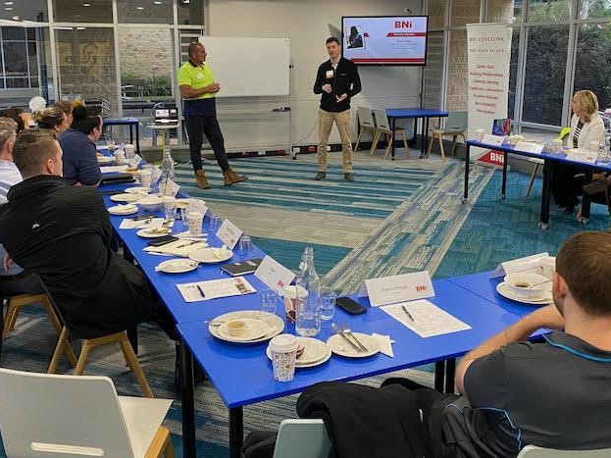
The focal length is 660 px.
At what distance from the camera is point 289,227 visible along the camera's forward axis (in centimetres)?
614

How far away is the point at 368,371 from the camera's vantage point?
1.96m

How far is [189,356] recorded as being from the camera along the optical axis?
228cm

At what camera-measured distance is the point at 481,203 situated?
7191 millimetres

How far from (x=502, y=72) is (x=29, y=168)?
270 inches

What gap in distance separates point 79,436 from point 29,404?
155 millimetres

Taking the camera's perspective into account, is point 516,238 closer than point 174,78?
Yes

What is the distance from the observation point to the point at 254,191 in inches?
305

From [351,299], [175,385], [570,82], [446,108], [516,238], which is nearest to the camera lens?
[351,299]

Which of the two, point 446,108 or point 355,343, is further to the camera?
point 446,108

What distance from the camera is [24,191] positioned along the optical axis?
2625 millimetres

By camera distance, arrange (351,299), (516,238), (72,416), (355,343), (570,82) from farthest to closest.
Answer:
1. (570,82)
2. (516,238)
3. (351,299)
4. (355,343)
5. (72,416)

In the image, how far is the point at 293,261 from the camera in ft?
16.6

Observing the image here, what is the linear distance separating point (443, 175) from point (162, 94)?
170 inches

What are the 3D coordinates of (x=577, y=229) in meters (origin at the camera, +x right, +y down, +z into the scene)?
(2.50, 0.01, 6.12)

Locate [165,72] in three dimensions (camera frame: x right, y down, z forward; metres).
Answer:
(-2.08, -2.33, 9.79)

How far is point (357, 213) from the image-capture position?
22.0ft

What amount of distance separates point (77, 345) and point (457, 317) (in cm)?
227

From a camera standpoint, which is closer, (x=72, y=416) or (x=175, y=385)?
(x=72, y=416)

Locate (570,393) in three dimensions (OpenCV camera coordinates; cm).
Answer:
(54, 34, 137)

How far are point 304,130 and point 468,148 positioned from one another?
4079 millimetres

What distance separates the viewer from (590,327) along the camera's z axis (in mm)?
1470

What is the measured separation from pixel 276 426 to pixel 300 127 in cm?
816
